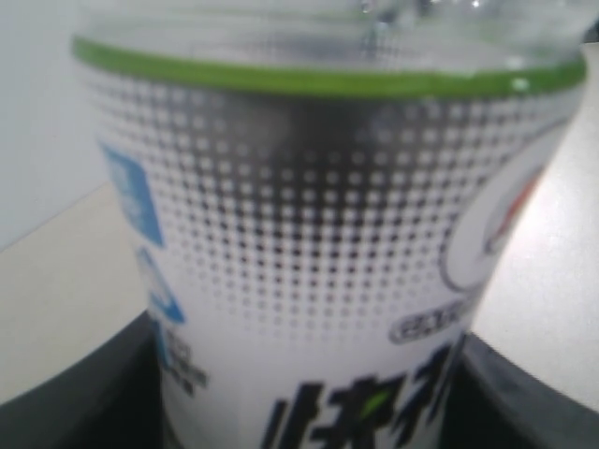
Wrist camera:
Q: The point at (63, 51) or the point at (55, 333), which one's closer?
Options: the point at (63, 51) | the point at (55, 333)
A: the point at (55, 333)
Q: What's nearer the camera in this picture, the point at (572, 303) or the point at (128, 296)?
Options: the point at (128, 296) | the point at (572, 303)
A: the point at (572, 303)
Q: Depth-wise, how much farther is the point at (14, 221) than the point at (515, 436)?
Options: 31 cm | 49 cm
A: 31 cm
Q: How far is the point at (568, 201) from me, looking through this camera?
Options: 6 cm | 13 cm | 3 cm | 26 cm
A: 26 cm
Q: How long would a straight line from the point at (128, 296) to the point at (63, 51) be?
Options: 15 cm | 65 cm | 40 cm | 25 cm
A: 25 cm
